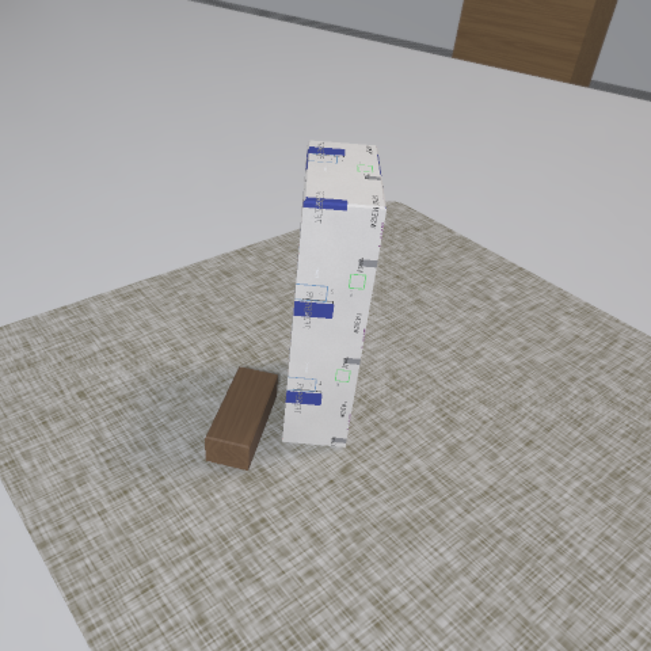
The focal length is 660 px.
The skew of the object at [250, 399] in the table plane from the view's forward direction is 7°.
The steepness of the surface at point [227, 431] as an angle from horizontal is 0°.
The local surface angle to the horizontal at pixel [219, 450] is 90°.
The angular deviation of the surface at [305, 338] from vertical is 0°.
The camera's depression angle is 36°.
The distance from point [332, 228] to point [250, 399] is 11 centimeters.
